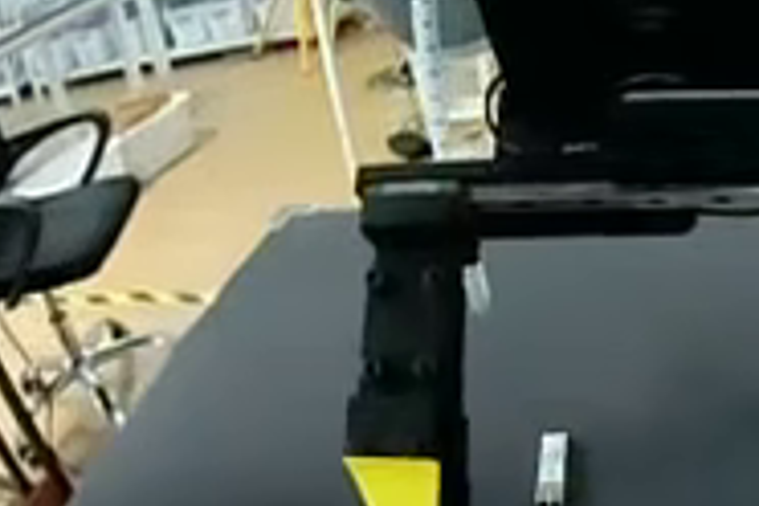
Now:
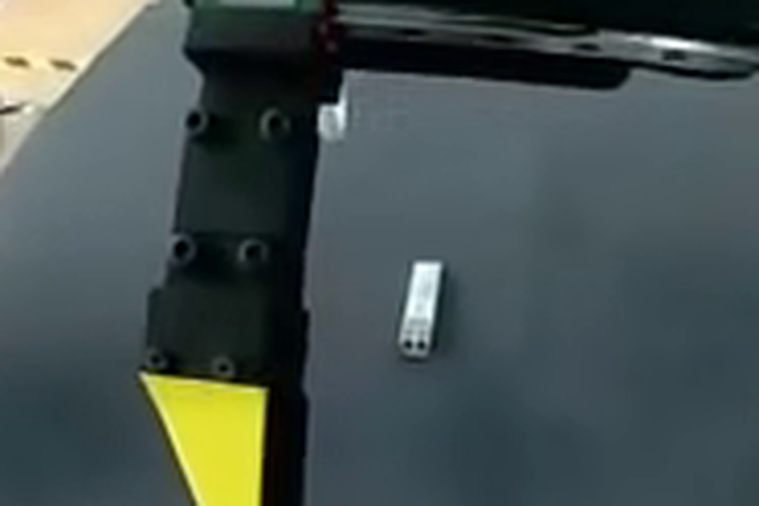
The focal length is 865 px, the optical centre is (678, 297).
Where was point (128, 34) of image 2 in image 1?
[255, 258]
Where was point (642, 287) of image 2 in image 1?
[750, 431]
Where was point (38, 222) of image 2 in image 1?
[191, 425]
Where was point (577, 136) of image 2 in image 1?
[678, 307]
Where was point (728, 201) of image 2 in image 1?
out of view
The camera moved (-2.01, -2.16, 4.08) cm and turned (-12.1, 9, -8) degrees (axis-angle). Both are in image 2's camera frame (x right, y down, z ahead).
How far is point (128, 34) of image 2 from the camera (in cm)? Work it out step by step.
In image 1: (255, 258)
Lens distortion: too large to triangulate
Depth by eye ≈ 53.7 cm
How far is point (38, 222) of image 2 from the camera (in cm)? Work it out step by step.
In image 1: (191, 425)
Lens distortion: too large to triangulate
Depth by eye ≈ 39.8 cm
